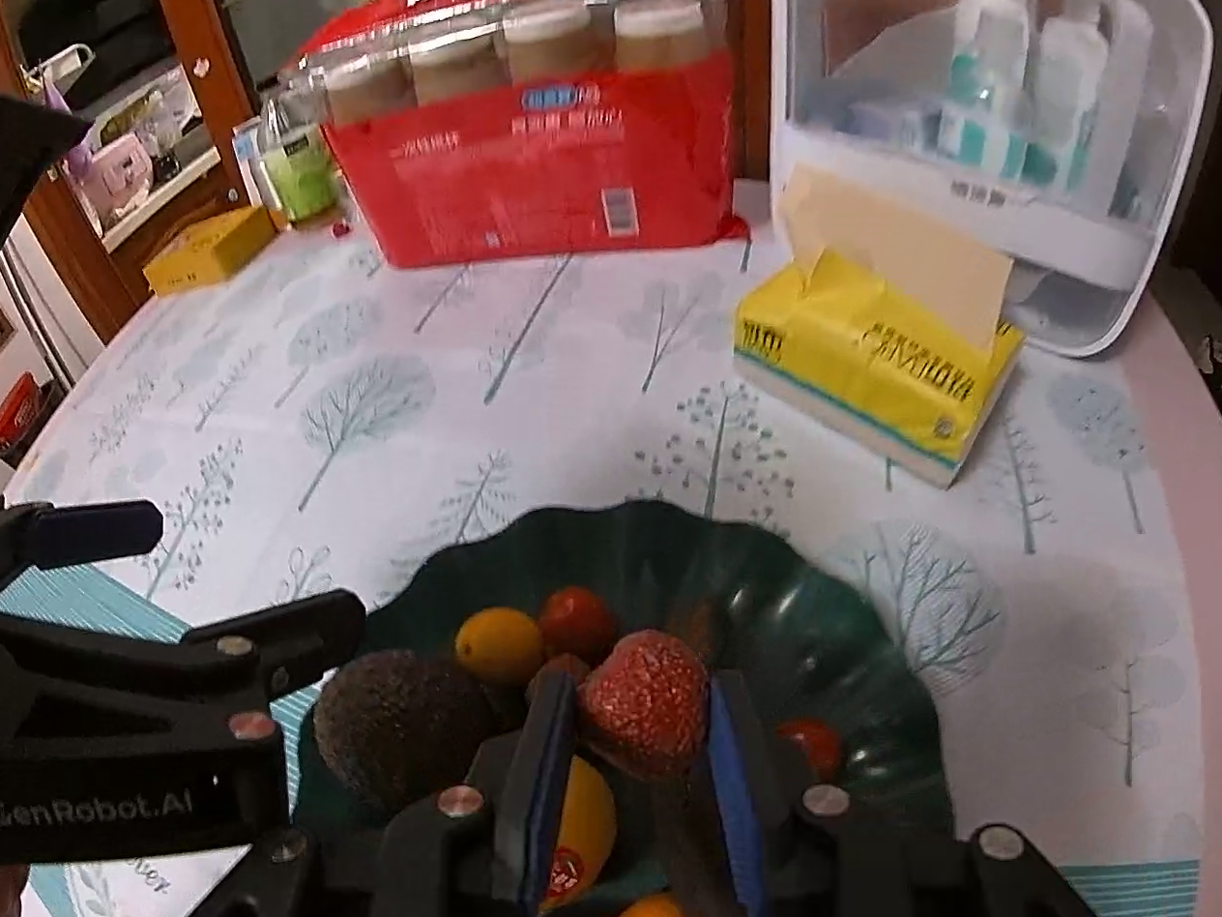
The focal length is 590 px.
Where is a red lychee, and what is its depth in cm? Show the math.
Location: (645, 705)
Edges: (606, 758), (697, 655)
Size in the image = sqrt((697 - 606)**2 + (758 - 655)**2) = 137 px
True size ~ 2.9 cm
Distance from the camera = focal length * true size / size in the image = 590 * 2.9 / 137 = 12.5 cm
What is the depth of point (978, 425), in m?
0.237
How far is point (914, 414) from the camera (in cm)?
24.3
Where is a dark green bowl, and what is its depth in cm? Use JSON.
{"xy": [869, 642], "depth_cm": 19.9}
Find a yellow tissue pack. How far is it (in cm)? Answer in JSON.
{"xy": [880, 362], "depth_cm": 24.3}
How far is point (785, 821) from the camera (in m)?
0.074
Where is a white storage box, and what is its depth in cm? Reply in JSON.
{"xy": [985, 110], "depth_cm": 22.6}
